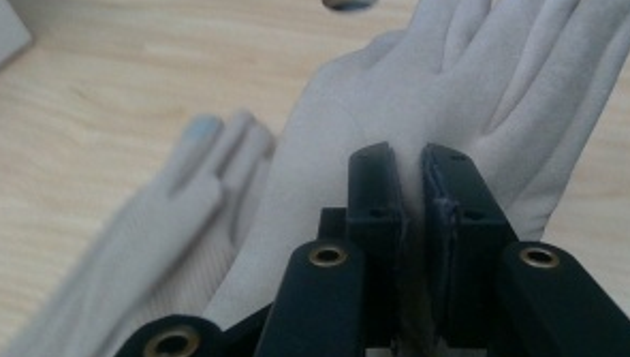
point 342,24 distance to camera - 37.2 centimeters
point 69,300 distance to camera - 24.0 centimeters
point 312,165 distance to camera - 10.7 centimeters
